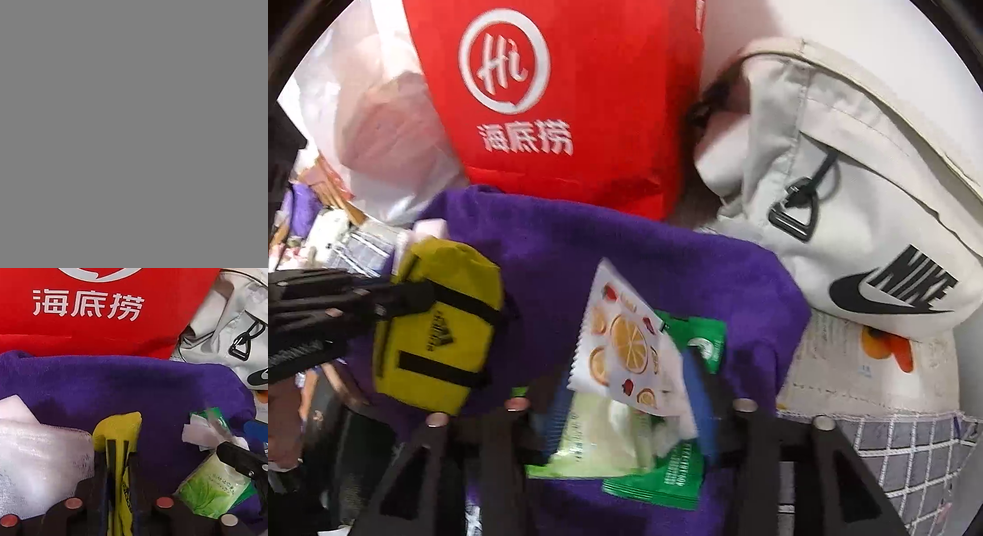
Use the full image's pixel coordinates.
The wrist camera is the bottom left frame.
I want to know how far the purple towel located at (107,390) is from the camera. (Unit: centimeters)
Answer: 22.0 centimeters
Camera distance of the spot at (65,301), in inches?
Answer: 6.1 inches
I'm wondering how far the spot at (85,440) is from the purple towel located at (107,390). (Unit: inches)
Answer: 4.4 inches
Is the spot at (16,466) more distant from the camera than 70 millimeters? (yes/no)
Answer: yes
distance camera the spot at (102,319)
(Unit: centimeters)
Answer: 18.1 centimeters
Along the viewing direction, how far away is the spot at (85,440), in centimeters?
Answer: 11.4 centimeters
